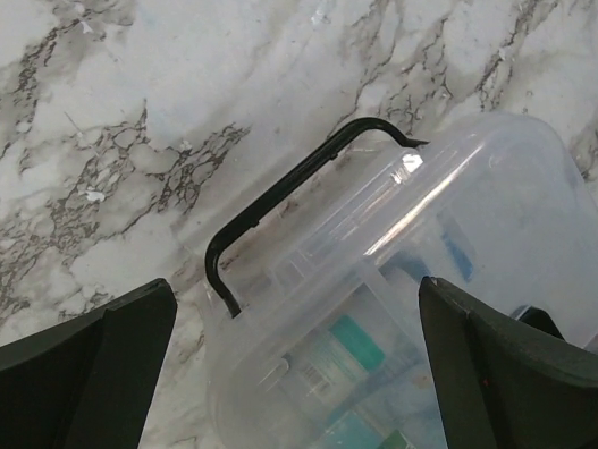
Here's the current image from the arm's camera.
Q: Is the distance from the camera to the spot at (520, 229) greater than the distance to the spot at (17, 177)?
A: No.
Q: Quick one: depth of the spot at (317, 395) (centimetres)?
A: 14.9 centimetres.
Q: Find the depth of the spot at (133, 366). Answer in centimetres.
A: 11.7 centimetres.
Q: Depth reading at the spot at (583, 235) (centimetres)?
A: 17.6 centimetres.
